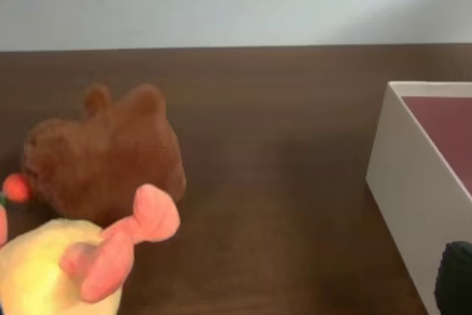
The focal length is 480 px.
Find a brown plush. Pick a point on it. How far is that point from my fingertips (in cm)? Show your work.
Where the fingertips would meet: at (210, 270), depth ≈ 9.5 cm
Brown plush: at (99, 156), depth ≈ 32.3 cm
Forward = object depth − fingertip depth = 32.3 − 9.5 = 22.8 cm
Right of the fingertips ≈ -7.6 cm
Down from the fingertips ≈ 0.4 cm
Distance = √(forward² + right² + down²) = √(22.8² + (-7.6)² + 0.4²) = 24.0 cm
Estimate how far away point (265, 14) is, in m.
0.62
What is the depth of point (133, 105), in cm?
33.9
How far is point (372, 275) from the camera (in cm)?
31.2
